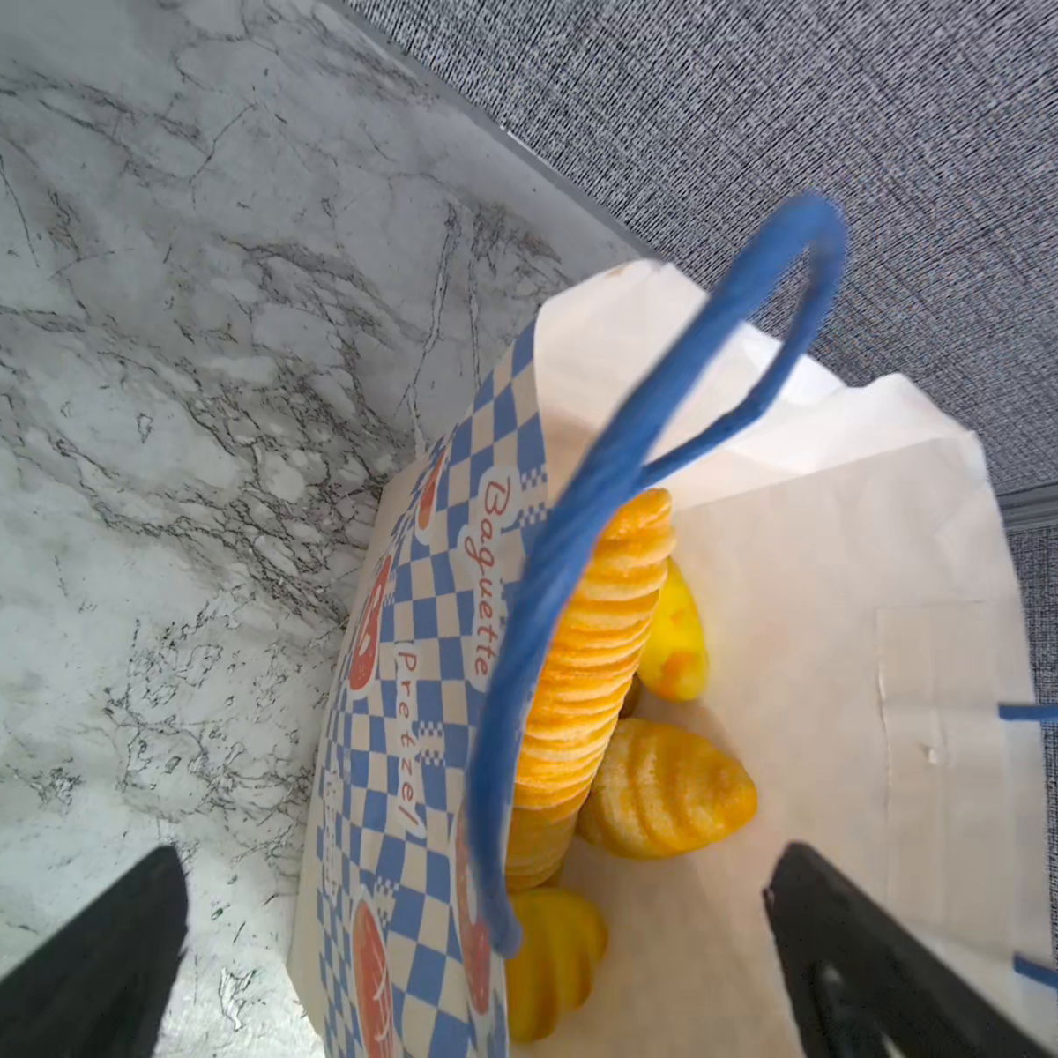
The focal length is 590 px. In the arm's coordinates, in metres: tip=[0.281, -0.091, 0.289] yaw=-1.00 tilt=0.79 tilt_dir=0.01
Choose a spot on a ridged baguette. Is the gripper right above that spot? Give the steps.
Ridged baguette: at (593, 659)
Spot straight below the gripper: (232, 722)
Error right in the picture ~ 0.118 m
Error up in the picture ~ 0.031 m
Picture right, in the arm's axes = (cos(yaw), sin(yaw)) = (cos(-1.00), sin(-1.00)) = (0.540, -0.841)
Picture up, in the arm's axes = (-sin(yaw), cos(yaw)) = (0.841, 0.540)
Move = error right * picture right + error up * picture up = 0.118 * (0.540, -0.841) + 0.031 * (0.841, 0.540) = (0.090, -0.082) m
New position = tip + move = (0.281, -0.091) + (0.090, -0.082) = (0.371, -0.173) m
Length of the move = sqrt(0.090**2 + (-0.082)**2) = 0.122 m
Lined up (within 0.02 m)? 0.122 >= 0.02, so no
